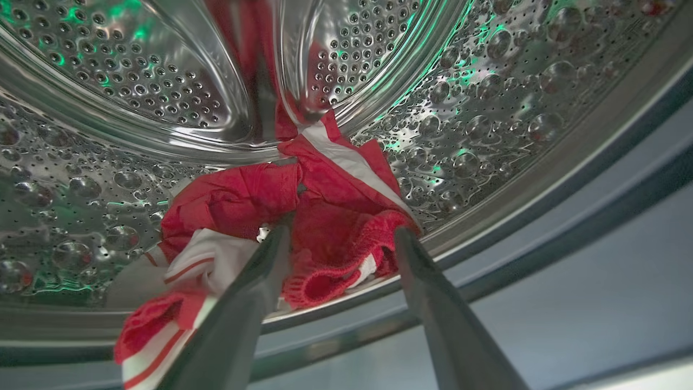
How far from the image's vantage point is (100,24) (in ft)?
0.704

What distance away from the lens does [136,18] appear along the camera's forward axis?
221 mm

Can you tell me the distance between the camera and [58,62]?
0.721ft

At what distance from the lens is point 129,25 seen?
22.2 cm

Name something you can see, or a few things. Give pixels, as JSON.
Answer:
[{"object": "red clothes", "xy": [233, 200]}, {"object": "washing machine", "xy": [486, 80]}]

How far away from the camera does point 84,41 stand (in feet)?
0.713
